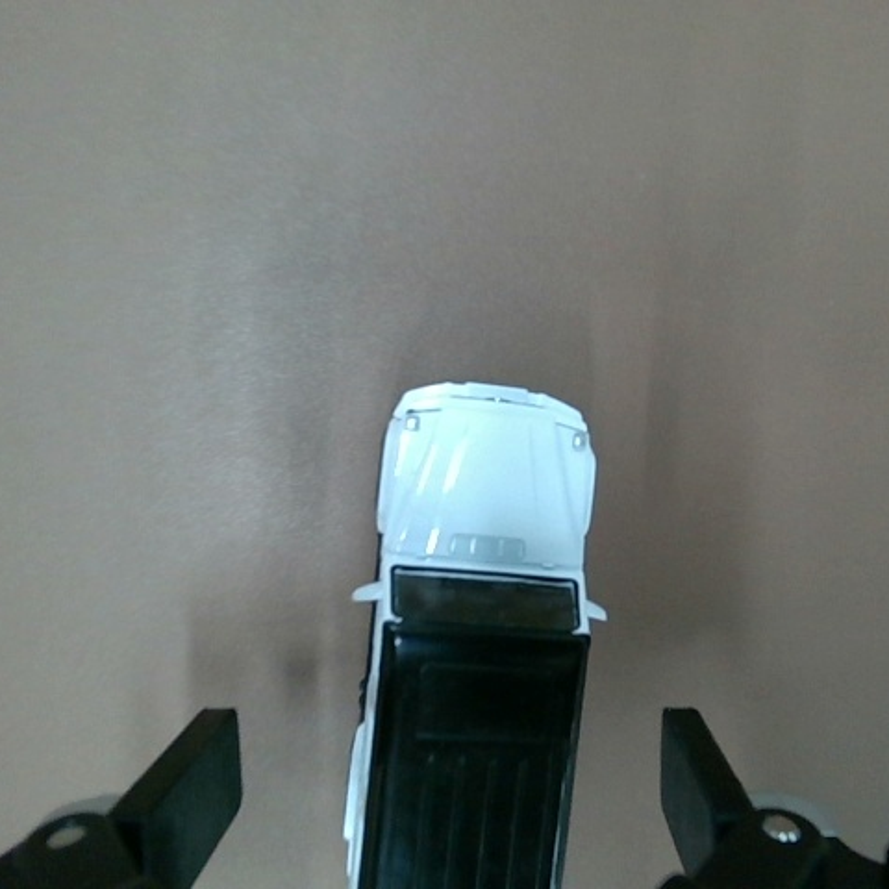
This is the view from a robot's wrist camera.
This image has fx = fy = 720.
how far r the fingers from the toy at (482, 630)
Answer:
approx. 3.6cm
